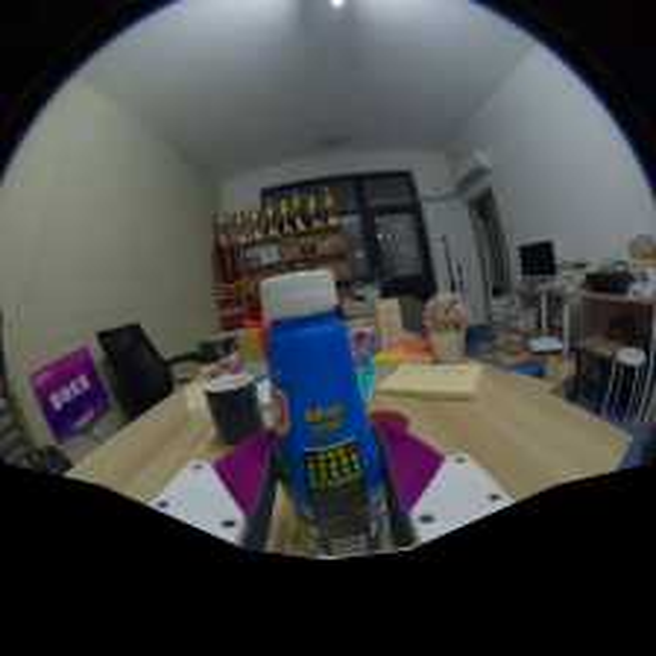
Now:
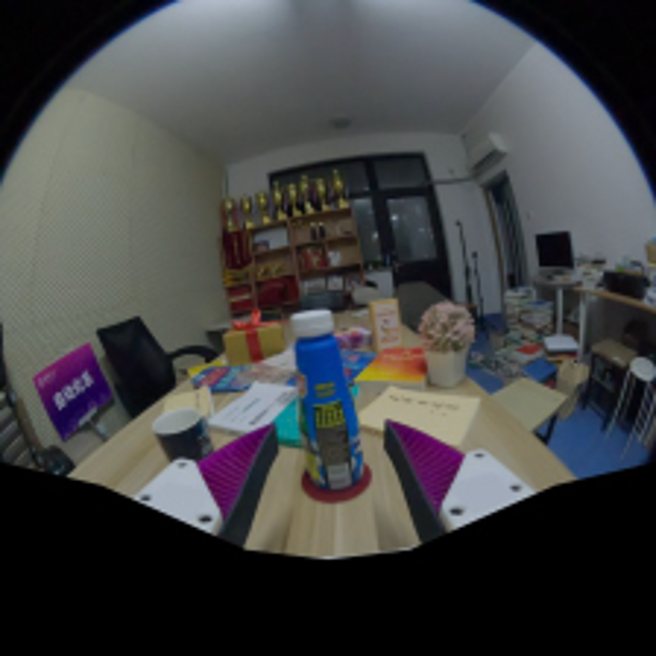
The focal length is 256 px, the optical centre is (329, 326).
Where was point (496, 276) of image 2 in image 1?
[481, 289]
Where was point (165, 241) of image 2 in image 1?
[161, 251]
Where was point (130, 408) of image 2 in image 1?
[128, 411]
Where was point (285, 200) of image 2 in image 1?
[277, 216]
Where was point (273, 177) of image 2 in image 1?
[265, 193]
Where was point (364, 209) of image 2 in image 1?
[353, 226]
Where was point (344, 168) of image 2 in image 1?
[333, 186]
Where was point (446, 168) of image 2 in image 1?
[432, 185]
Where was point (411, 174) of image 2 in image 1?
[398, 192]
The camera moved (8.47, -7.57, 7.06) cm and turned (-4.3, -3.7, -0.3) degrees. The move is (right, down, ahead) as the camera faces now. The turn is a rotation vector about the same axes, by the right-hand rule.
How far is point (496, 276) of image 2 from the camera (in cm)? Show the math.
Same point in image 1: (481, 289)
Lens distortion: too large to triangulate
Estimated depth ≈ 336.3 cm
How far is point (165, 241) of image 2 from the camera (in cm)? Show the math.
Same point in image 1: (161, 251)
Lens distortion: too large to triangulate
Estimated depth ≈ 200.7 cm
